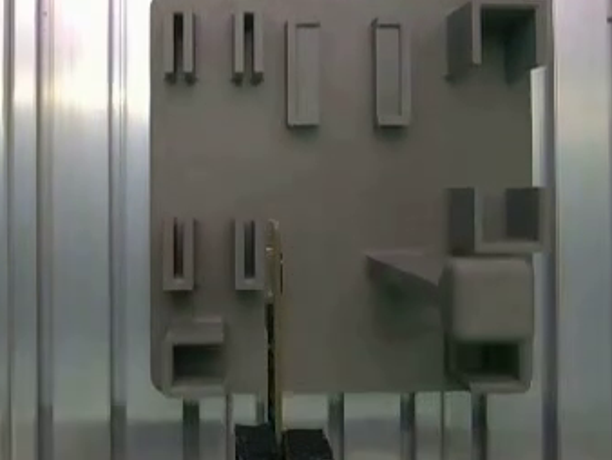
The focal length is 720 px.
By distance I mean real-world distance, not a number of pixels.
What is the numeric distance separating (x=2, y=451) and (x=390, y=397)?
0.699ft

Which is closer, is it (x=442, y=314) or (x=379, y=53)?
(x=442, y=314)

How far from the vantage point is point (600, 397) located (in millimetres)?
421

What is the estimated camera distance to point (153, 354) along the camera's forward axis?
1.264ft

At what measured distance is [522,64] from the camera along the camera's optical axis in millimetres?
379

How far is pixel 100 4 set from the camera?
1.240 ft

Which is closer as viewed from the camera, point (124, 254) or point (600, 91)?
point (124, 254)

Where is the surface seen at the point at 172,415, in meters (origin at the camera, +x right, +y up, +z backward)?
(-0.073, -0.101, -0.392)

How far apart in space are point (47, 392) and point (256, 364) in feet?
0.375

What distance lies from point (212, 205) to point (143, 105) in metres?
0.066

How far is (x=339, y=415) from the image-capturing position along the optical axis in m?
0.404

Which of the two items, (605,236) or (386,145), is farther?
(605,236)

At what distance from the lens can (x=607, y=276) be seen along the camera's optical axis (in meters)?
0.419

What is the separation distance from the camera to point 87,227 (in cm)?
38.2

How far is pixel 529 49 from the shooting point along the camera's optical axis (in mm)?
371

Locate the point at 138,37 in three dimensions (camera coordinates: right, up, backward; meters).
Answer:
(-0.092, 0.105, -0.380)

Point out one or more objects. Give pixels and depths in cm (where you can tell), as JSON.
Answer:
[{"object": "ram", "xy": [276, 310]}, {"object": "tray", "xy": [344, 165], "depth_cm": 39.0}]

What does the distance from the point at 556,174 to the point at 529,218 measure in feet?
0.173
